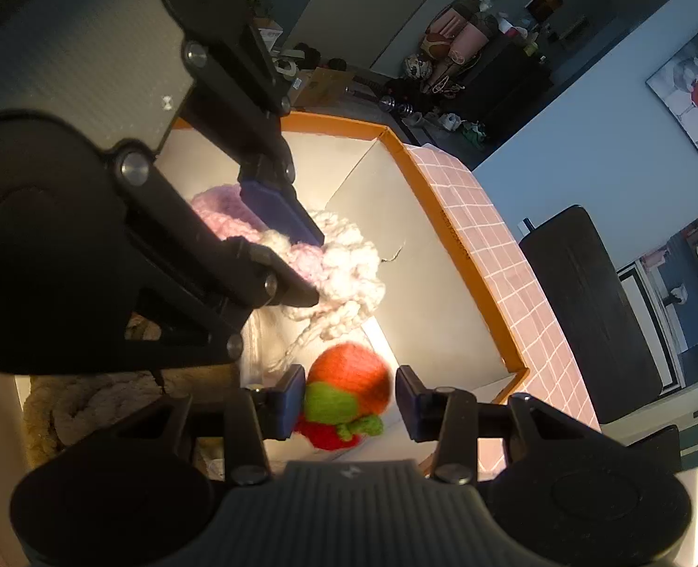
I need the actual distance from the orange knitted fruit at x=349, y=393 to point x=441, y=381, not the on-screen one. Roughly is fine.

about 0.13 metres

what is distance of the orange knitted fruit at x=349, y=393 to the camera
Roughly is fine.

about 0.12 metres

Depth reading at point x=614, y=222? Roughly is fine.

about 1.32 metres

Range to point x=441, y=381? Roughly is fine.

about 0.24 metres

Can you measure point x=346, y=33 to point x=433, y=325? Roughly is fine.

about 2.29 metres

What is the direct line distance between point x=614, y=222 and point x=378, y=112? Roughly is fine.

about 1.59 metres

Give me the direct distance from point x=402, y=216 to point x=124, y=118. Roughly is fine.

about 0.21 metres

Which has the larger depth value, point x=346, y=33 or point x=402, y=216?

point x=346, y=33

